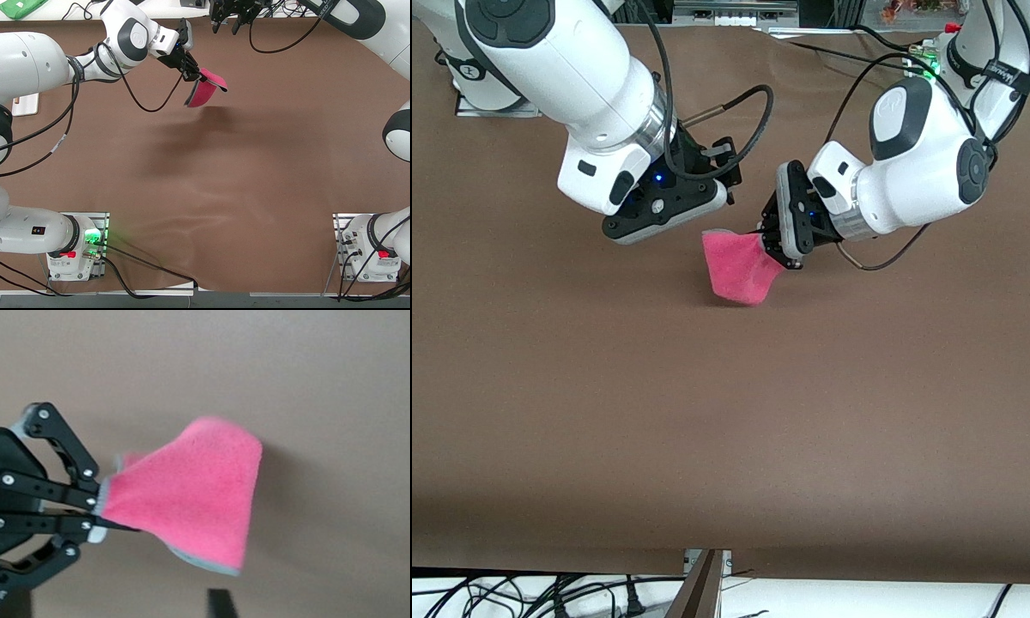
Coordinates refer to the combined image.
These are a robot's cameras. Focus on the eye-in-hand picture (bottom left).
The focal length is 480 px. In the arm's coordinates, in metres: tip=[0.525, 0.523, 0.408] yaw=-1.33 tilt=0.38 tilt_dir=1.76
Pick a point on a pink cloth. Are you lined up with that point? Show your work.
Pink cloth: pixel (198, 491)
Spot straight below the gripper: (238, 490)
Gap right in the picture ≈ -0.025 m
Gap up in the picture ≈ 0.003 m
Picture right, in the arm's axes = (cos(yaw), sin(yaw)) = (cos(-1.33), sin(-1.33)) = (0.238, -0.971)
Picture up, in the arm's axes = (-sin(yaw), cos(yaw)) = (0.971, 0.238)
Move = gap right × picture right + gap up × picture up = -0.025 × (0.238, -0.971) + 0.003 × (0.971, 0.238) = (-0.003, 0.025) m
Goal = tip + move = (0.525, 0.523) + (-0.003, 0.025) = (0.522, 0.548) m
Distance to move = √((-0.003)² + 0.025²) = 0.025 m
Lined up (within 0.02 m)? 0.025 ≥ 0.02, so no
